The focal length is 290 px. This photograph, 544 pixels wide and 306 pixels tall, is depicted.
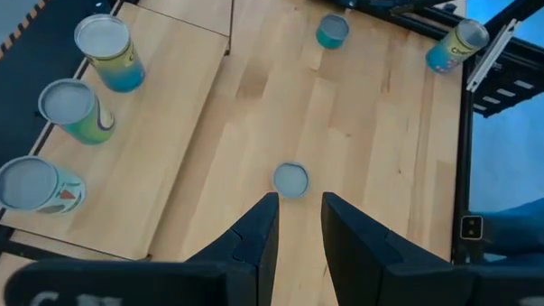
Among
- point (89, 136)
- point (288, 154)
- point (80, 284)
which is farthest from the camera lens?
point (288, 154)

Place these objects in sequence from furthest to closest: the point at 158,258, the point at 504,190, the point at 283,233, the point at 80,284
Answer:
the point at 504,190, the point at 283,233, the point at 158,258, the point at 80,284

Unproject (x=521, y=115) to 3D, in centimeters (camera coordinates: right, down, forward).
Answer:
(138.2, -20.4, 160.0)

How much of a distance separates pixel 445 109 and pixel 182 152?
557 millimetres

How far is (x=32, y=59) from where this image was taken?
4.398 feet

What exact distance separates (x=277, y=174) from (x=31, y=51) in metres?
1.512

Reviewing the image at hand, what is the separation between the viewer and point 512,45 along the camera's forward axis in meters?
0.694

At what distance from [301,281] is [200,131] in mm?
310

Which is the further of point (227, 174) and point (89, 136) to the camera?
point (227, 174)

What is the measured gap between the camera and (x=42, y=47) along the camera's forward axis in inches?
53.97

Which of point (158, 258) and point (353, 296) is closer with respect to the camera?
point (353, 296)

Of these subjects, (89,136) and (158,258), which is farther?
(158,258)

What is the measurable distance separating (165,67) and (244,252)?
1.640ft

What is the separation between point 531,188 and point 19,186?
197.5 cm

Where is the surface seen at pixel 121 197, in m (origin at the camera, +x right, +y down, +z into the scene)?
(-0.223, 0.065, 0.429)

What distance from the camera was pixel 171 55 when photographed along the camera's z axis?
50.6 centimetres

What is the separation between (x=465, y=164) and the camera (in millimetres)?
598

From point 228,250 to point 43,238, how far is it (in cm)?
46.9

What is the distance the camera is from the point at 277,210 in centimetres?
9.3

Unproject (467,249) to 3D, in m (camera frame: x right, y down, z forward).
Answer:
(0.359, 0.177, 0.530)

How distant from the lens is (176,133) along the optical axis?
47.0 centimetres

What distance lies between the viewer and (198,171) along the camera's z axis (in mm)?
503

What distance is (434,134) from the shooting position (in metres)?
0.612
